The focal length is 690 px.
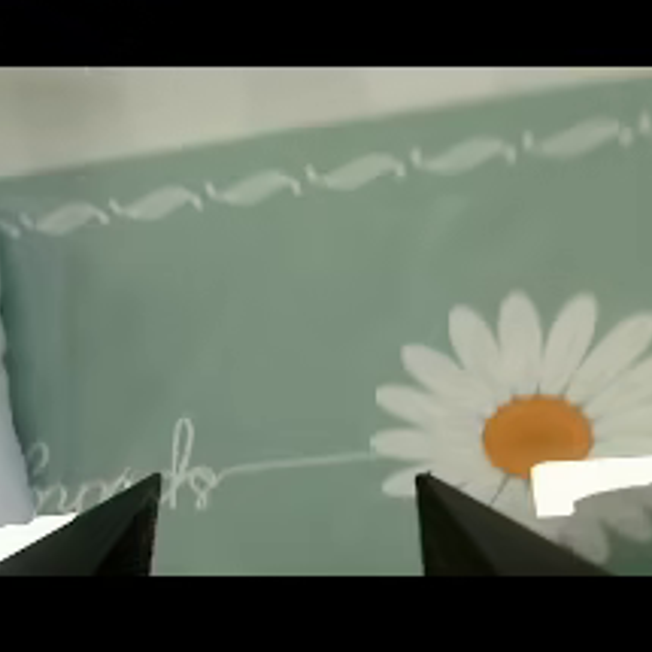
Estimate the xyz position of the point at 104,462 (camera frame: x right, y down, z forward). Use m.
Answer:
(-0.097, 0.060, 0.298)

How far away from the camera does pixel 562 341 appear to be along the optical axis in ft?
0.883

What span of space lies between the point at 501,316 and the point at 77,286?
0.552ft

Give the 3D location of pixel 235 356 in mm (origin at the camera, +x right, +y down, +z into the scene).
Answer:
(-37, 12, 281)

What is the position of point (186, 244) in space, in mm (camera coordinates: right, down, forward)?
(-54, -32, 269)

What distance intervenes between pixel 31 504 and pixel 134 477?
0.174 feet

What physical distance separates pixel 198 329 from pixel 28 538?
0.131 m

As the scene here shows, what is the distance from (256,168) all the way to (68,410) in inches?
5.23

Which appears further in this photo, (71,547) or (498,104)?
(498,104)

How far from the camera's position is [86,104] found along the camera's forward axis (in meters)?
0.256

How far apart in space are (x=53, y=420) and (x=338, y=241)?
5.77 inches

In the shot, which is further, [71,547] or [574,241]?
[574,241]

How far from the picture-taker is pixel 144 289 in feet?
0.905

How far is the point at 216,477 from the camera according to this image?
0.979 ft

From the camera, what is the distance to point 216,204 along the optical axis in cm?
26.3

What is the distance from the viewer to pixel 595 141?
0.248 m

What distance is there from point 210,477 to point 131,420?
0.139 feet

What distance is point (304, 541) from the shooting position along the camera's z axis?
0.303 m

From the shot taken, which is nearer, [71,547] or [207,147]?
[71,547]

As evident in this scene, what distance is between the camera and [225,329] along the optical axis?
278 millimetres

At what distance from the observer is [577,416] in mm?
278
